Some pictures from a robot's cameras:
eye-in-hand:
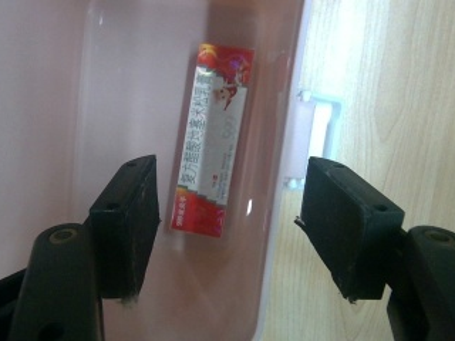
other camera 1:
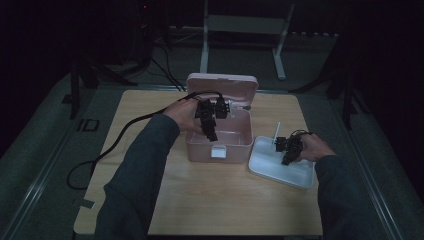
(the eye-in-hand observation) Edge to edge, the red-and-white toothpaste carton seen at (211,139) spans 1.5 in.
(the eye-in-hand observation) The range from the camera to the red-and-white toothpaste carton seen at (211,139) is 9.0 in.
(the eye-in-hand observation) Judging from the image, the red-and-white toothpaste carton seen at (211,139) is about 5.4 in long.
